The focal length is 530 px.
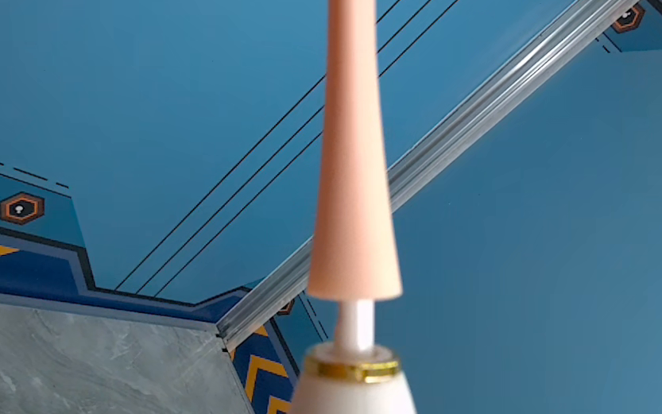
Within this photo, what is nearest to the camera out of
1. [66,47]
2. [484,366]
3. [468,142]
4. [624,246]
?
[66,47]

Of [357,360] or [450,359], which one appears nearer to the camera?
[357,360]

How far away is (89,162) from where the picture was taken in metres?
0.58

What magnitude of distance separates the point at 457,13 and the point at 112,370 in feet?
1.93

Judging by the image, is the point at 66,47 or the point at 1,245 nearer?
the point at 66,47

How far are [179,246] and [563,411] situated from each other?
0.57 meters

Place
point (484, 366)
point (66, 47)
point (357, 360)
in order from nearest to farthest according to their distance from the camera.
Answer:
point (357, 360) → point (66, 47) → point (484, 366)

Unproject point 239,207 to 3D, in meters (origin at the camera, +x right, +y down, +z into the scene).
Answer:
(-0.125, 0.006, 0.752)

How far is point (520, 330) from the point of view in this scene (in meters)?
0.75

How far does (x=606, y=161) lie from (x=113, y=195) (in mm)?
650

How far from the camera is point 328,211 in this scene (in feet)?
0.25

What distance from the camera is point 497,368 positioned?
75.2cm

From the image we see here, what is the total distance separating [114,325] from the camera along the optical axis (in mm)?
723

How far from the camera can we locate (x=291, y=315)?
36.91 inches

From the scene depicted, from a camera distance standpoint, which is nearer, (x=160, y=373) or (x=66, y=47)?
(x=66, y=47)

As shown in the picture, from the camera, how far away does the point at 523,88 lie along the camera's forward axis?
78.6cm

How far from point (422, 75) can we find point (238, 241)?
0.34 meters

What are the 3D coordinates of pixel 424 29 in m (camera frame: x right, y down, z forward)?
(0.110, -0.186, 0.658)

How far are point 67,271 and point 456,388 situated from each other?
556 mm

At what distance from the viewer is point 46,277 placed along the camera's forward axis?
662 mm

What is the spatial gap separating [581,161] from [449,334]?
0.992 ft

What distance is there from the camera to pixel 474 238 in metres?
0.82

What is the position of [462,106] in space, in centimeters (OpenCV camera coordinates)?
(19.3, -13.1, 80.7)
